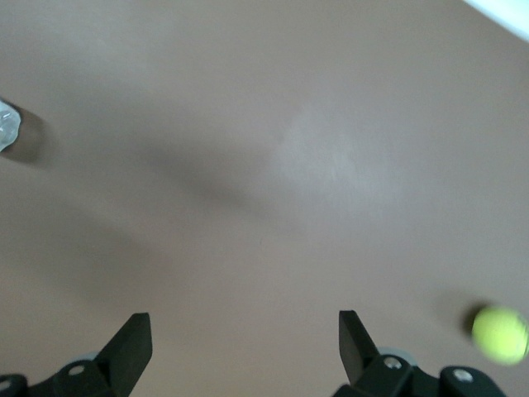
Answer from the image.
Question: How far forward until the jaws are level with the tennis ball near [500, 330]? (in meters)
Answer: approx. 0.250 m

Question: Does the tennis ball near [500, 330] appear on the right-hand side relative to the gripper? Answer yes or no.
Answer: yes

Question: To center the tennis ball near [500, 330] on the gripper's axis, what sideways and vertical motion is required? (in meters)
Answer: 0.332 m right and 0.149 m down

